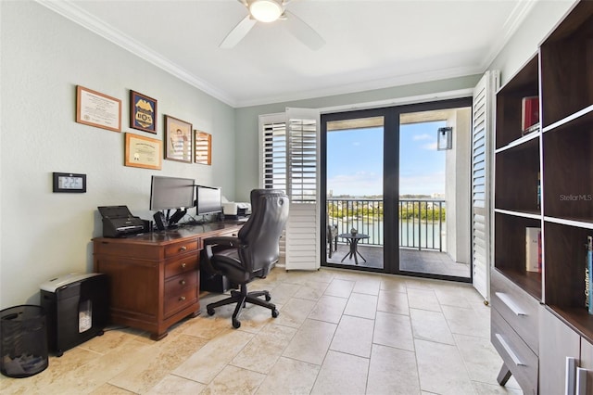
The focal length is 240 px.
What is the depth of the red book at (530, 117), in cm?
132.0
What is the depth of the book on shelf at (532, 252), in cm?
134.8
